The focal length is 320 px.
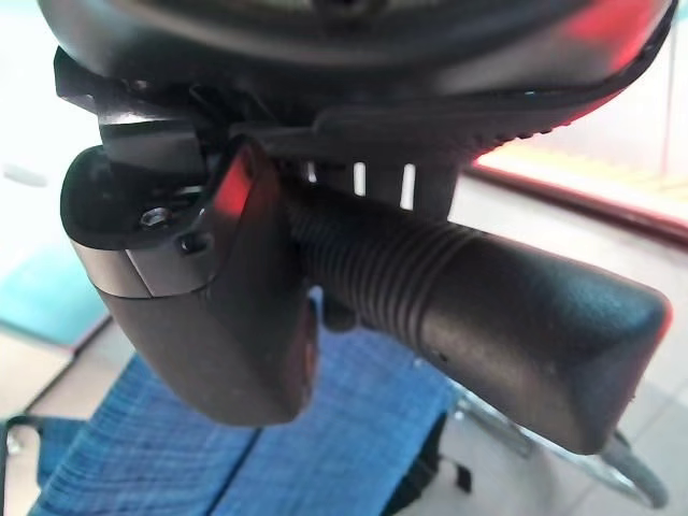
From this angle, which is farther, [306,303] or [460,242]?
[306,303]

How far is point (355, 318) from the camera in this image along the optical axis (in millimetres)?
89

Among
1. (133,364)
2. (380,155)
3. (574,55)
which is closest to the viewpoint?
(574,55)

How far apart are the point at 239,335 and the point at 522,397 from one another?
0.170 ft

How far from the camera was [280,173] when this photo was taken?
0.088m

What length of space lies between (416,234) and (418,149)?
0.017m

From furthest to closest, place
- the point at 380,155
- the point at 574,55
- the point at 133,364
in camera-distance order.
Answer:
1. the point at 133,364
2. the point at 380,155
3. the point at 574,55

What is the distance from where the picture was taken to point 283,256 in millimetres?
72

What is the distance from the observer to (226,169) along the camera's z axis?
0.185 feet

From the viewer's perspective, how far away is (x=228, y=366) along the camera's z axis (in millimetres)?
67

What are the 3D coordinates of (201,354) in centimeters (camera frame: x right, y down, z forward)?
(-2.8, 1.7, 6.4)

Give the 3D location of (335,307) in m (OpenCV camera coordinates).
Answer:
(-0.002, 0.010, 0.087)

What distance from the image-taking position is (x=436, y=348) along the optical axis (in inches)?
2.39

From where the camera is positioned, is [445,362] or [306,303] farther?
[306,303]

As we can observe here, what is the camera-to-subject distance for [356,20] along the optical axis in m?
0.041

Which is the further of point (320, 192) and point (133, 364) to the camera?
point (133, 364)

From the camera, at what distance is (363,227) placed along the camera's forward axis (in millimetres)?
73

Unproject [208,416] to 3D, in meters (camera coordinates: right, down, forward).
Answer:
(-0.032, 0.035, 0.076)

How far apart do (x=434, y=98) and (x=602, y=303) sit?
0.136 feet

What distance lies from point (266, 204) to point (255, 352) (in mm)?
31

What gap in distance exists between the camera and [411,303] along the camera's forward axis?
0.203 feet

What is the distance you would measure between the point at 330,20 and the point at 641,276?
2.346ft
